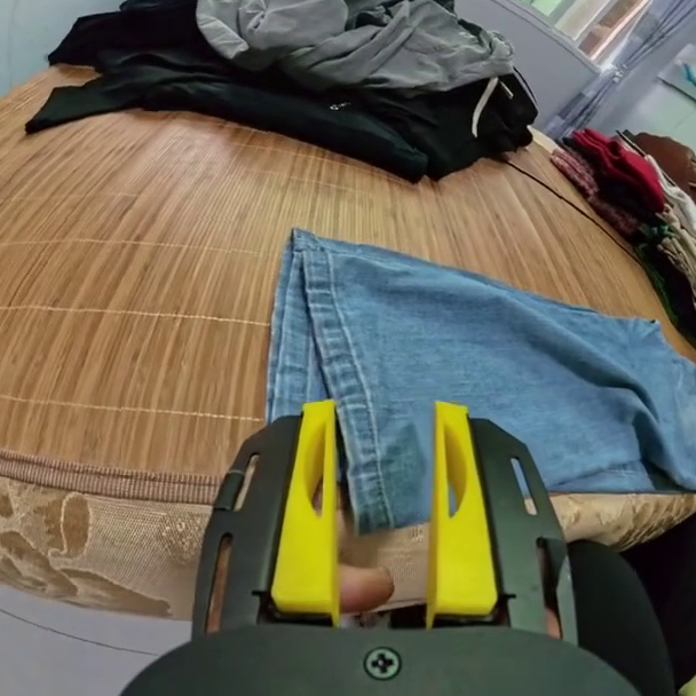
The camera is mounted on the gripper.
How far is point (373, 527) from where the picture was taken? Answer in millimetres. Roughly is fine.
239mm.
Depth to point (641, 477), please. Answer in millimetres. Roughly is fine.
392mm.
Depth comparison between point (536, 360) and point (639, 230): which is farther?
Point (639, 230).
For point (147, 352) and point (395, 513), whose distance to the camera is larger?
Point (147, 352).
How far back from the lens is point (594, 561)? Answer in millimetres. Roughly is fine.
292mm.
